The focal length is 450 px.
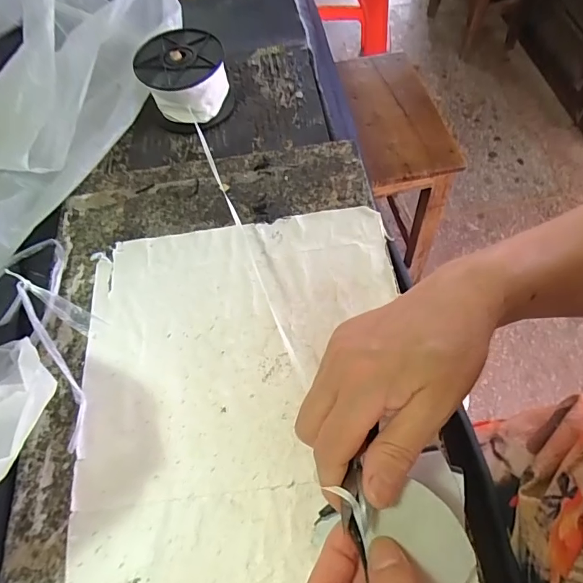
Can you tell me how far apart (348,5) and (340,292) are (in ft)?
5.320

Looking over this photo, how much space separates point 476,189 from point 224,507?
1349mm

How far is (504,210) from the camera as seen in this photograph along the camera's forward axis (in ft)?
4.427

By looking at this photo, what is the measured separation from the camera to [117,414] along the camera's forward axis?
0.329m

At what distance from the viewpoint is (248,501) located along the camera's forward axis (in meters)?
0.293

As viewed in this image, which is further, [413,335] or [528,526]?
[528,526]

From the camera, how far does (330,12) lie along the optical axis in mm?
1665

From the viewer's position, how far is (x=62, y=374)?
34.2 centimetres

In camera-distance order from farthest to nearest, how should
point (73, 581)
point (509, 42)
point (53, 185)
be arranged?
point (509, 42) → point (53, 185) → point (73, 581)

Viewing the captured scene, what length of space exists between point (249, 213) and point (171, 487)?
24.0 cm

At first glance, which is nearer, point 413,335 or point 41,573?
point 413,335

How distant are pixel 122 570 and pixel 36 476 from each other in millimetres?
91

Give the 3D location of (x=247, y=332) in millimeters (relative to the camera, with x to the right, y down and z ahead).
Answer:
(-35, 33, 357)

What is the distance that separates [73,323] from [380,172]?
1.869 ft

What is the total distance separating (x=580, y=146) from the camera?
1450 millimetres

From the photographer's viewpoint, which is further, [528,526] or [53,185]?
[53,185]

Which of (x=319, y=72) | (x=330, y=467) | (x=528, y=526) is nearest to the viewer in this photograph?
(x=330, y=467)

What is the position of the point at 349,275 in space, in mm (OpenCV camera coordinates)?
(50, -13, 377)

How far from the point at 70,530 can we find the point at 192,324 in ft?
0.533

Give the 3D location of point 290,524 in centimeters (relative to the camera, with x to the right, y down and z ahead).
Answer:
(0.0, 15.0, 28.5)

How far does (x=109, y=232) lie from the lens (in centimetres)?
41.8

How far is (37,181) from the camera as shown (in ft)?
1.475

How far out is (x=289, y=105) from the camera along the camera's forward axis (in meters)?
0.501
